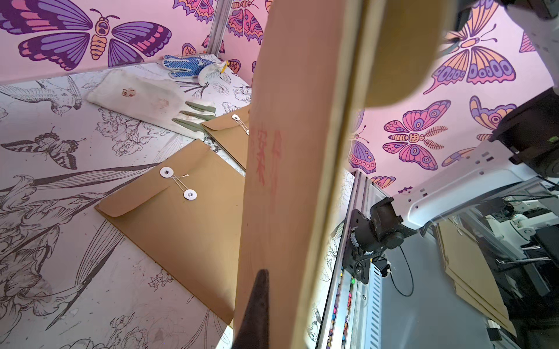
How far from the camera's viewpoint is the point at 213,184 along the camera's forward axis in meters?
0.435

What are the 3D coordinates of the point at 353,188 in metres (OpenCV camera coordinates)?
(0.292, 0.056, 0.690)

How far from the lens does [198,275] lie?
0.323m

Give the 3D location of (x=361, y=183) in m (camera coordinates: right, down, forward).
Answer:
(0.339, 0.043, 0.733)

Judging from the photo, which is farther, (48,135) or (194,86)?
(194,86)

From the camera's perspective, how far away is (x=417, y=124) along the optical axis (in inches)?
24.53

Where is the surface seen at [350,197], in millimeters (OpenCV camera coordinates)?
(263, 83, 648)

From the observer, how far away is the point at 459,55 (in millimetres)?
509

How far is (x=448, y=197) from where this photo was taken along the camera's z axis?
1.147 ft

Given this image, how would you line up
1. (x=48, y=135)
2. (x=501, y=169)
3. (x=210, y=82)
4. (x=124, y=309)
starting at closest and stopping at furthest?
1. (x=124, y=309)
2. (x=501, y=169)
3. (x=48, y=135)
4. (x=210, y=82)

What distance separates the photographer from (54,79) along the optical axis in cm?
39.9

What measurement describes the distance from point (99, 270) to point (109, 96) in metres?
0.347

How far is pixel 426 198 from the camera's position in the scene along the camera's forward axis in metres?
0.372

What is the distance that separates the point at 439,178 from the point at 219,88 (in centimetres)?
62.9

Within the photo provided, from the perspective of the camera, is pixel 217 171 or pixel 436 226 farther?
pixel 436 226

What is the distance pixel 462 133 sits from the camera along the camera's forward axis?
1.905 feet

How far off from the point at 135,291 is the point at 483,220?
146.8 cm

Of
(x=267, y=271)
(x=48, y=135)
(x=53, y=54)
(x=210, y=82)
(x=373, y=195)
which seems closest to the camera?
(x=267, y=271)

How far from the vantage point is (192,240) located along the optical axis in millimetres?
349

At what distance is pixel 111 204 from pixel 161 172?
96 millimetres

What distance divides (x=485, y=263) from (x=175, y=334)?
3.761 feet

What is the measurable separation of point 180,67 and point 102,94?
24.0 cm

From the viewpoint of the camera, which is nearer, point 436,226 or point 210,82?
point 210,82
